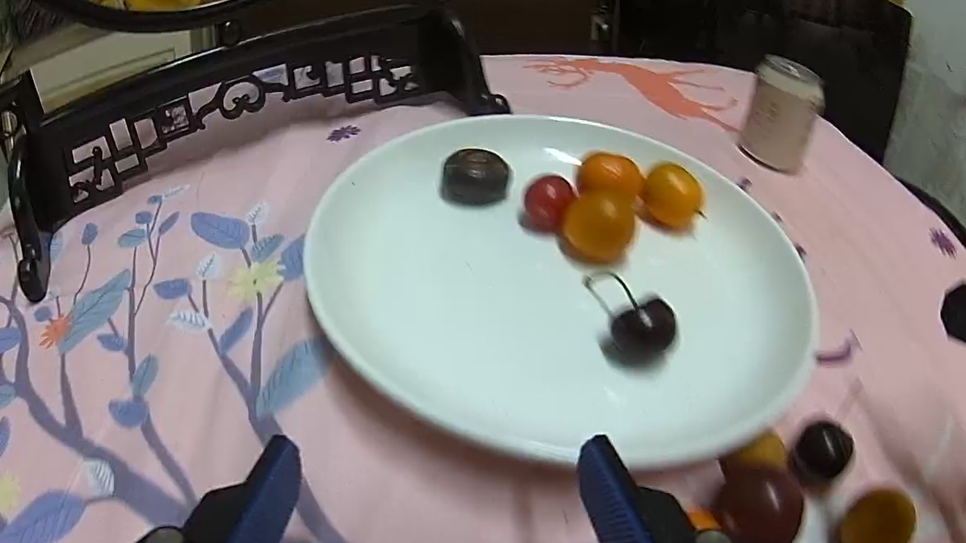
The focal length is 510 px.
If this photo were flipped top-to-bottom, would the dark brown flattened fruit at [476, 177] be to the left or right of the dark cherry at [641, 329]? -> left
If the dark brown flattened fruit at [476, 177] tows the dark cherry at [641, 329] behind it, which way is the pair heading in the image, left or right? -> left
